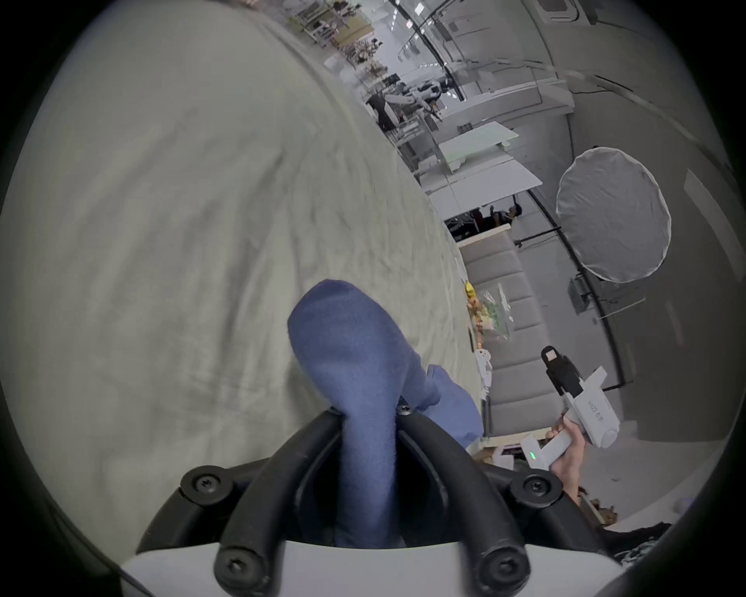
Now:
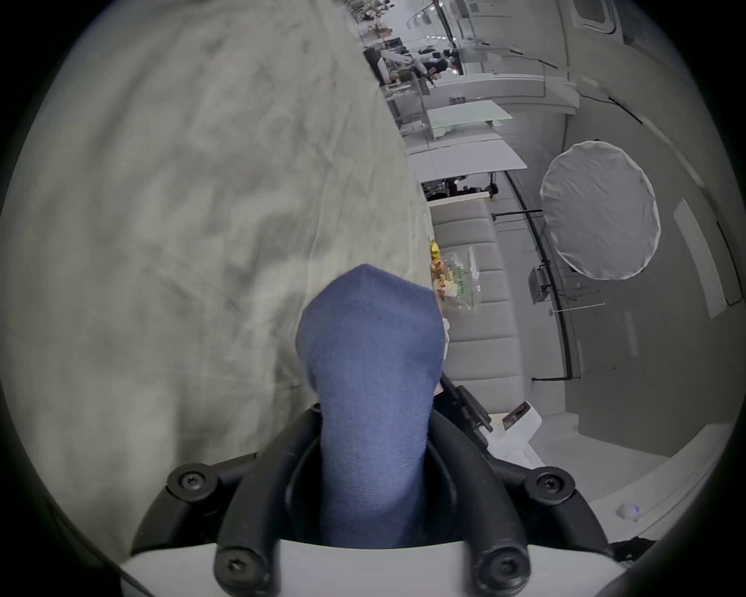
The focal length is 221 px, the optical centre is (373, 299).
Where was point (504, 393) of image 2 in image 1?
[547, 409]
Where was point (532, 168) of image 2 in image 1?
[548, 180]
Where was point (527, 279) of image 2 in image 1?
[566, 291]
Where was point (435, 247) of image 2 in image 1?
[469, 287]
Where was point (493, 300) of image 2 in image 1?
[526, 326]
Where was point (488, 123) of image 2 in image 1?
[499, 145]
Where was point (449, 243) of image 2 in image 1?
[481, 280]
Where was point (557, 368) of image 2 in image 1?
[610, 376]
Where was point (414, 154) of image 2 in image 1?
[435, 191]
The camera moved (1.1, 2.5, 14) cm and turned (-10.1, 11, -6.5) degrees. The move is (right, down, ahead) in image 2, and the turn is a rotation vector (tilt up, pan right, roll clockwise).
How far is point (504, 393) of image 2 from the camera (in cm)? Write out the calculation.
Match in image 1: (547, 409)
Lens distortion: too large to triangulate
Depth ≈ 74.3 cm
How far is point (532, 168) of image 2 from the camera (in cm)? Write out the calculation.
Match in image 1: (548, 180)
Lens distortion: too large to triangulate
Depth ≈ 531.5 cm
